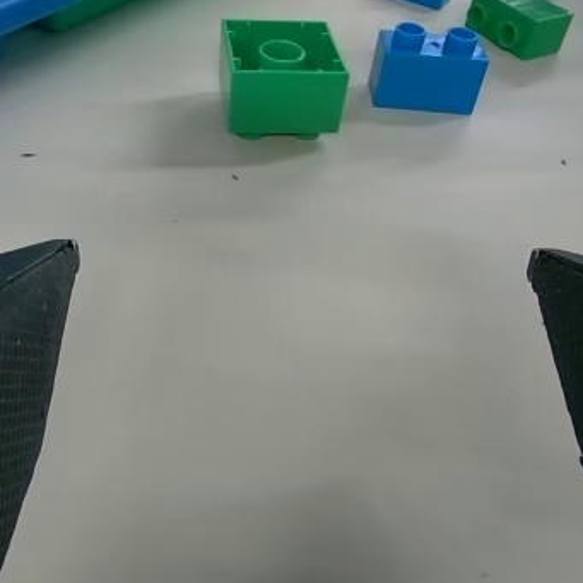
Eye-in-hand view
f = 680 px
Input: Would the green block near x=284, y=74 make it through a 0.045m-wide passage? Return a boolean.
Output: true
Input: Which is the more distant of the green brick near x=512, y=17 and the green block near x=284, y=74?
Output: green brick
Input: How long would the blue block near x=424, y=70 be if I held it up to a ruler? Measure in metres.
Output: 0.033
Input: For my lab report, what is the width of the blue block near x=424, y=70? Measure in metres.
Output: 0.023
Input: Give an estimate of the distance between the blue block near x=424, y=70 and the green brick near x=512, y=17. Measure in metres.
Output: 0.065
